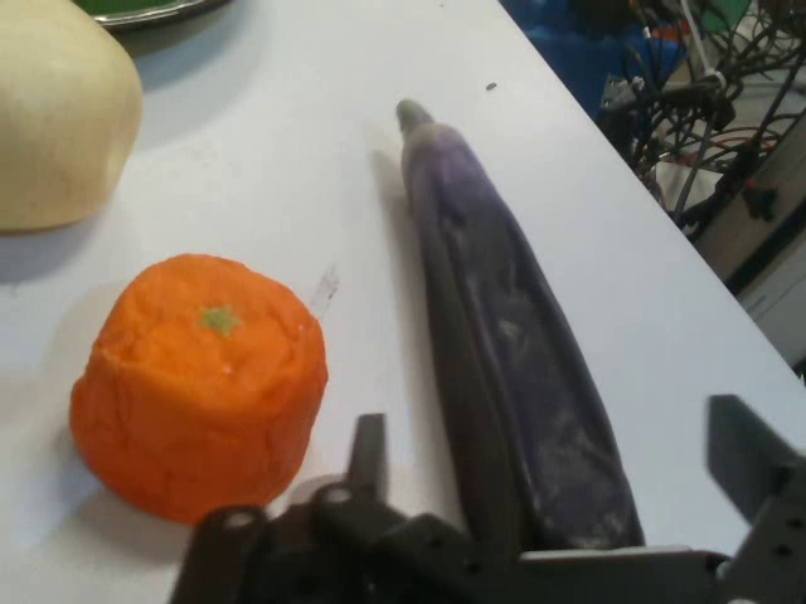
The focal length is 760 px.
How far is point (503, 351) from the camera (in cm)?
23.9
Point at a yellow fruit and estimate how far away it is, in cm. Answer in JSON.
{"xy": [49, 115], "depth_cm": 20.2}
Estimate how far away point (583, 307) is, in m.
0.30
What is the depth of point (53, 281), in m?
0.23
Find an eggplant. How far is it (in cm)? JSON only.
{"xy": [505, 327], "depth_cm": 24.5}
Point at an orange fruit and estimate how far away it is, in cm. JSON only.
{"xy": [200, 379], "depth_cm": 17.0}
